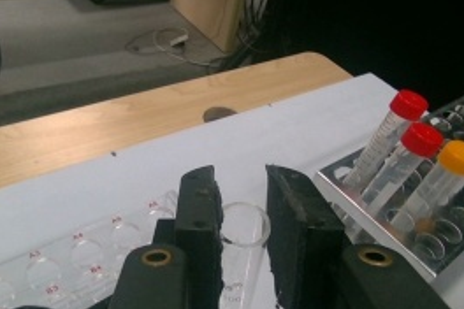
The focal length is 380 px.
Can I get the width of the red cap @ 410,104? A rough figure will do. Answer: Somewhere near 20 millimeters.
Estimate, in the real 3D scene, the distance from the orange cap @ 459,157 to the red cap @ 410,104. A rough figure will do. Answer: Straight line: 45 millimeters.
